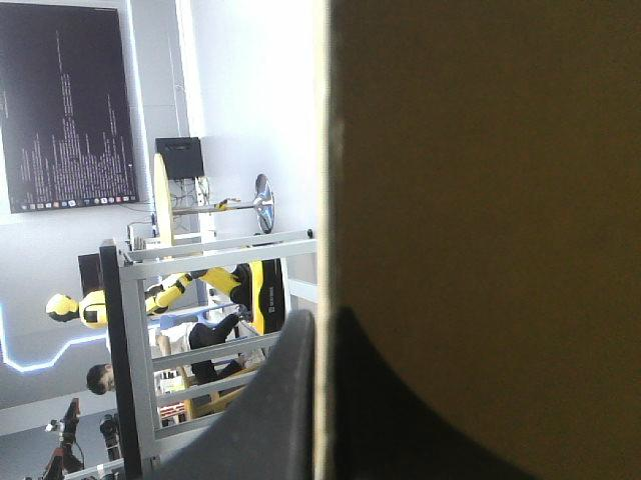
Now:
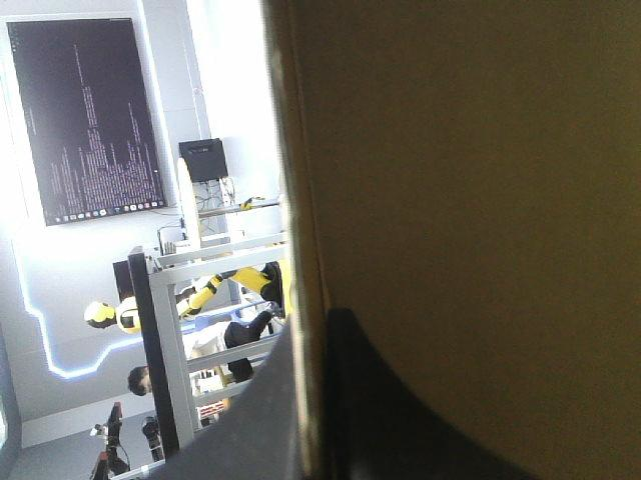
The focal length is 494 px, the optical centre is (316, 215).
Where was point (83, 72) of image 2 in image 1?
[62, 59]
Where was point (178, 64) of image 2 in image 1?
[161, 59]
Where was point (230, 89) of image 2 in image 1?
[213, 89]
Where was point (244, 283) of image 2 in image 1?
[214, 284]
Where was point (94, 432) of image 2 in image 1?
[50, 428]
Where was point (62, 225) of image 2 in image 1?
[28, 213]
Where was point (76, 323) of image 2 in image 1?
[36, 315]
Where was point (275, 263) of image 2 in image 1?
[247, 265]
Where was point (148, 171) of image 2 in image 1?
[122, 164]
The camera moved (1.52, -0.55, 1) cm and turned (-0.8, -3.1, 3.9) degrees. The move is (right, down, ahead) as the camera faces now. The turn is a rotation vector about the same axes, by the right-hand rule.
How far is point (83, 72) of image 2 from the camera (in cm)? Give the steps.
Match in image 1: (62, 59)
Lens distortion: small
With the camera's turn undone = (62, 59) rotated by (0.8, 3.1, -3.9) degrees = (84, 72)
Parallax in x = 84 - 83 = 1 px, too small to triangulate
Depth ≈ 470.3 cm
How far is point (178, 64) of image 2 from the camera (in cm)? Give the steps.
Match in image 1: (161, 59)
Lens distortion: small
With the camera's turn undone = (161, 59) rotated by (0.8, 3.1, -3.9) degrees = (179, 64)
Parallax in x = 179 - 178 = 1 px, too small to triangulate
Depth ≈ 495.2 cm
